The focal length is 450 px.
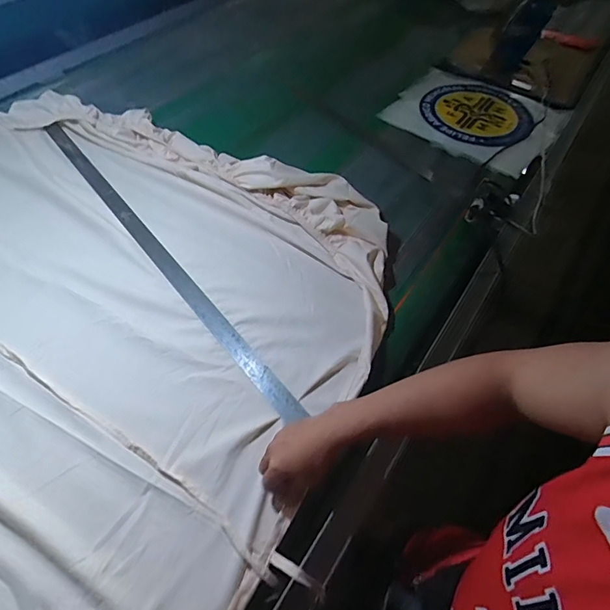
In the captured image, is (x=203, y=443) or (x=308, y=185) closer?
(x=203, y=443)

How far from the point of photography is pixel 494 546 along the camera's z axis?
1.247 ft

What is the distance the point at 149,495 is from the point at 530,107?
1.34 metres

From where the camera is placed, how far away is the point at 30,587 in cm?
51.9

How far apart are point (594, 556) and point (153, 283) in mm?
717

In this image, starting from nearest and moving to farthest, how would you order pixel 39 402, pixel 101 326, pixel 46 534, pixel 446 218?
pixel 46 534 → pixel 39 402 → pixel 101 326 → pixel 446 218

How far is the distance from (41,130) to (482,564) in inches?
46.07

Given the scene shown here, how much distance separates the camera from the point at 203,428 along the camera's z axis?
25.35 inches

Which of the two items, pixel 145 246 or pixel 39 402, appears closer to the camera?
pixel 39 402

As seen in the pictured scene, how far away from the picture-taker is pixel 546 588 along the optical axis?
0.30m

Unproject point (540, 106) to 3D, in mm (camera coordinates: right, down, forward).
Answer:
(663, -560, 1263)

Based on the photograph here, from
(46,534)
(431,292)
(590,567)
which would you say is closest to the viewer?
(590,567)

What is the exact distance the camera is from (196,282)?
80.3 centimetres

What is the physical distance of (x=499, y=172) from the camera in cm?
107.0

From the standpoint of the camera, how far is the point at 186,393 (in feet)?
2.21

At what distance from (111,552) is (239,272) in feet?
1.52

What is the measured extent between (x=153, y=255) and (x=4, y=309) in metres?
0.26

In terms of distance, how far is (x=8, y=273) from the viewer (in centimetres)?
79.9

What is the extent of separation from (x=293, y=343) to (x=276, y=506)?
0.25m

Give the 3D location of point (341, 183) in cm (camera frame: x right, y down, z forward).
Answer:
(7.4, -24.9, 91.9)

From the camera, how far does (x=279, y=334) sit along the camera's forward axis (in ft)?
2.45

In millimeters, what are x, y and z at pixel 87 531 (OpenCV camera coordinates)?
(-269, 280, 554)

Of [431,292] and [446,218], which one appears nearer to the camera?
[431,292]
